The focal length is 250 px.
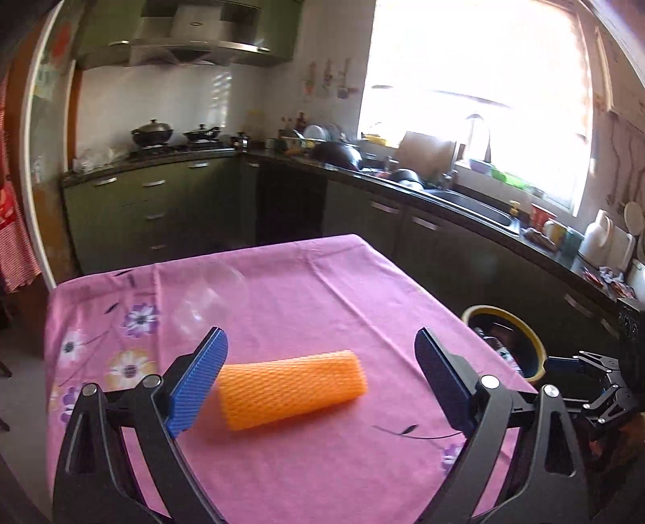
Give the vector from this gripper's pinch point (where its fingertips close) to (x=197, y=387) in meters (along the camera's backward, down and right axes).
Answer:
(0.053, 0.012, -0.046)

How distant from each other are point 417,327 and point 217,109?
2.25 m

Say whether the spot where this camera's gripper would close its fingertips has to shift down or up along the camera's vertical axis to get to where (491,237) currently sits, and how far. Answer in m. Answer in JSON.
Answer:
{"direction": "up", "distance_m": 0.115}

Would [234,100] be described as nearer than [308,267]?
No

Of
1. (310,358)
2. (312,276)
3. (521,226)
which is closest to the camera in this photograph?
(310,358)

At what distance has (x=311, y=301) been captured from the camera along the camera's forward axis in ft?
1.18

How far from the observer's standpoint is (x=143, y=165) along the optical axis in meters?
1.15

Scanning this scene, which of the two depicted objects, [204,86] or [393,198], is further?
[204,86]

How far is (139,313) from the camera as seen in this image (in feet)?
0.90

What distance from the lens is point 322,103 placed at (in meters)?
1.61

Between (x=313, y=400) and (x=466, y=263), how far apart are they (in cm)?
72.1

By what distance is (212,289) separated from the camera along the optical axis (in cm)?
34.7

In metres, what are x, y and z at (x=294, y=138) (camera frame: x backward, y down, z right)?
(-1.471, -0.823, -0.169)

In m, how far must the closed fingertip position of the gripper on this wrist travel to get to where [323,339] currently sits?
0.18

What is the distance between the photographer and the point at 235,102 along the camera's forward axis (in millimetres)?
1795

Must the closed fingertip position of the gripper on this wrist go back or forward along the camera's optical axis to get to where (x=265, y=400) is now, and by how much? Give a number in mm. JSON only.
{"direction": "forward", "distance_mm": 56}

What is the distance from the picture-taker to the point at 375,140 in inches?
54.87

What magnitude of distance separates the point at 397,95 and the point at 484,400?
67.62 inches

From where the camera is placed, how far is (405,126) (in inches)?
51.83

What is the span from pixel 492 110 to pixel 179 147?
2.03m

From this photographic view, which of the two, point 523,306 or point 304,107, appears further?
point 304,107

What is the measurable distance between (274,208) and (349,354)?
4.246 feet

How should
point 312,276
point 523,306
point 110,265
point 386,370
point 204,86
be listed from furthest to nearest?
point 204,86 → point 110,265 → point 523,306 → point 312,276 → point 386,370

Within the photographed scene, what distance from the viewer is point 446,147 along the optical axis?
105.1 centimetres

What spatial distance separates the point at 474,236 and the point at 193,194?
160.9cm

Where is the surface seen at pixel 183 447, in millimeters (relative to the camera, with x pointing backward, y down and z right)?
(-148, 162, -121)

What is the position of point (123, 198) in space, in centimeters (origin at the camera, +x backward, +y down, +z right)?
(-113.5, -40.2, -121.1)
